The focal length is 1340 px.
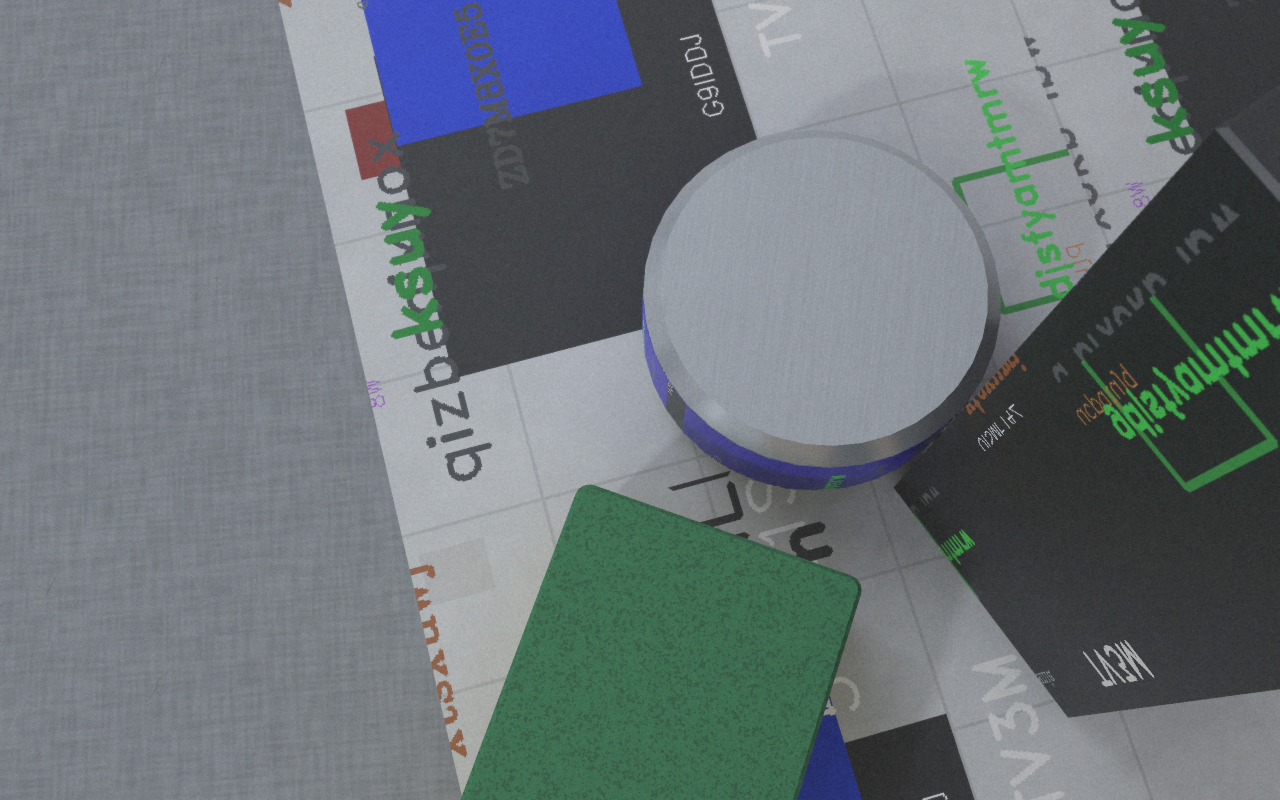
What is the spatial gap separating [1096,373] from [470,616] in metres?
0.175

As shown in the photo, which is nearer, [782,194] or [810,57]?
[782,194]

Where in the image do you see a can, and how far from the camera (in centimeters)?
[817, 309], 31.4 centimeters

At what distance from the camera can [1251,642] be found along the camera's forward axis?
0.216 m

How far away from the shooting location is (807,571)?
0.295 m

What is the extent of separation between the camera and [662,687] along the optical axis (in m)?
0.288

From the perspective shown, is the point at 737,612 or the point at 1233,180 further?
the point at 737,612

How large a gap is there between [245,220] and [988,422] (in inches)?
8.11

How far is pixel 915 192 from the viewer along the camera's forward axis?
322mm

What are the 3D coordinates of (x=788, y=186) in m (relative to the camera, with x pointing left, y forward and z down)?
(-0.036, 0.322, -0.051)

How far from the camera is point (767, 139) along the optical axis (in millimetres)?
329

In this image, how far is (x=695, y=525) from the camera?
0.297 m

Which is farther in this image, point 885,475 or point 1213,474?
point 885,475

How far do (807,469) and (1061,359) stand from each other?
10.2 centimetres

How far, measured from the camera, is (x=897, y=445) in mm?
308

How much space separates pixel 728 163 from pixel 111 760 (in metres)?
0.206

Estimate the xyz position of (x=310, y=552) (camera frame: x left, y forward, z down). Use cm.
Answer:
(8.2, 33.5, 3.8)

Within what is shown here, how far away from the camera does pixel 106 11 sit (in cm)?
37.5
